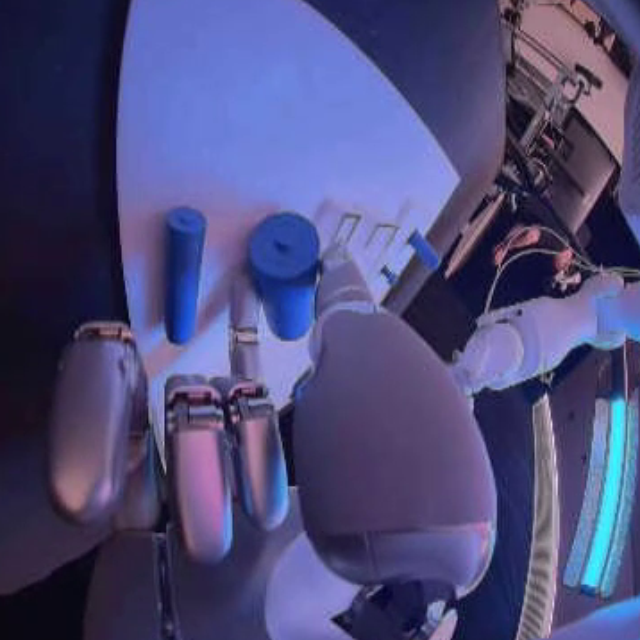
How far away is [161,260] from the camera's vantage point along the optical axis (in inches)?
3.34

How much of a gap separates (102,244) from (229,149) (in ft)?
0.180

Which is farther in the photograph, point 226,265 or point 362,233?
point 362,233

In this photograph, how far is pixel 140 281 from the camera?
0.081m

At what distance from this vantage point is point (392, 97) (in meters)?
0.119

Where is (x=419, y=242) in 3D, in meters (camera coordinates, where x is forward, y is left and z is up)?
(0.267, -0.116, 0.073)

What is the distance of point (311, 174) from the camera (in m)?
0.118

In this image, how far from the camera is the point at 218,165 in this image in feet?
0.264

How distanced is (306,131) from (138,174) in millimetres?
72

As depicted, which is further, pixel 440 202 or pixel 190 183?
pixel 440 202

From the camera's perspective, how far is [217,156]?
78 millimetres

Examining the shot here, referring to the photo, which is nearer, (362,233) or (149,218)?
(149,218)

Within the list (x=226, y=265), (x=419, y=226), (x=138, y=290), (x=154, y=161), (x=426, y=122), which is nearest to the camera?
(x=154, y=161)

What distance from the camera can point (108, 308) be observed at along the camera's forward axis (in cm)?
7.7

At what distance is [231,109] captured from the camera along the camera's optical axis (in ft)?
0.230

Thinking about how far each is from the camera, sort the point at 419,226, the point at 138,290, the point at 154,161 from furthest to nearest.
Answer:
the point at 419,226 > the point at 138,290 > the point at 154,161

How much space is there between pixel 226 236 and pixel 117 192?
5.2 centimetres

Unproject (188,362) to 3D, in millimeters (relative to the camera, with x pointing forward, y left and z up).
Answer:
(136, 83, -20)

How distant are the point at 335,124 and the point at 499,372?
16.25 inches

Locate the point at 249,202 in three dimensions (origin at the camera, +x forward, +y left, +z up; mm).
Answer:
(103, 31, 43)

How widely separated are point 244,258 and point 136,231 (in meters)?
0.058

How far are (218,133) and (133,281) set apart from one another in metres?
0.058

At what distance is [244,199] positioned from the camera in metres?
0.099
